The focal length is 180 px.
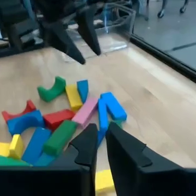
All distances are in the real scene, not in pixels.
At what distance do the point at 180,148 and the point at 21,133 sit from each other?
27.6 centimetres

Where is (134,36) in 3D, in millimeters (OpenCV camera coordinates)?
(122, -207, 602)

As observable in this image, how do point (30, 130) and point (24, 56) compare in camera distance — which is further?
point (24, 56)

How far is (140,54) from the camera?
0.542m

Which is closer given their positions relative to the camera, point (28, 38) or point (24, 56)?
point (28, 38)

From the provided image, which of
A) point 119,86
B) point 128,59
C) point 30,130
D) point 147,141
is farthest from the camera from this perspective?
point 128,59

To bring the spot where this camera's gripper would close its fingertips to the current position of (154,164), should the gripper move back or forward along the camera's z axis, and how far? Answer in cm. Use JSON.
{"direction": "back", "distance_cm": 4.9}

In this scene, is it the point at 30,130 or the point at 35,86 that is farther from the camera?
the point at 35,86

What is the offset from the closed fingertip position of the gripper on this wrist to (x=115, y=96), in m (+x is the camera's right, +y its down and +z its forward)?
(0.035, -0.022, 0.286)

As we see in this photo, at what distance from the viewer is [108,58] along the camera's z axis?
53.4 centimetres

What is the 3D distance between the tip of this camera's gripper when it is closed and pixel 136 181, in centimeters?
5.0

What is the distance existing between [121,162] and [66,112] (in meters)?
0.275

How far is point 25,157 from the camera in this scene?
0.278 meters

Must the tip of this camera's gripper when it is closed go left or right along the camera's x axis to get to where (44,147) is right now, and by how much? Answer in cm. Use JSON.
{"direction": "left", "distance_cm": 8.4}

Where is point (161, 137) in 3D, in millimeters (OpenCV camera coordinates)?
(107, 68, 307)

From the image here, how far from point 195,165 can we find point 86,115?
192mm

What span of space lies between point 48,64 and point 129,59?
240 mm

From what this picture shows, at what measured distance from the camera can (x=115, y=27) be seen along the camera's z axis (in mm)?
534

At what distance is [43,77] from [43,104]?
11.0 centimetres

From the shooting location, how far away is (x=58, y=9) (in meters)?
0.273

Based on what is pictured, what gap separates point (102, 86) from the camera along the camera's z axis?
425 millimetres

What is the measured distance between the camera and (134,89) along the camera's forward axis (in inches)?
16.21

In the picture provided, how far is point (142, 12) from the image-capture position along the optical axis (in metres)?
3.546

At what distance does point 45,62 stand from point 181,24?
312.9 centimetres

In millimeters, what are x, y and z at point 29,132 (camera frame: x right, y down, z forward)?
(-127, 64, 321)

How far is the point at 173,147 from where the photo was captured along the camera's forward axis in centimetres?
29.3

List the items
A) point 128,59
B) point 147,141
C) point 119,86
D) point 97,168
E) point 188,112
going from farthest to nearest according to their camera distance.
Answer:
1. point 128,59
2. point 119,86
3. point 188,112
4. point 147,141
5. point 97,168
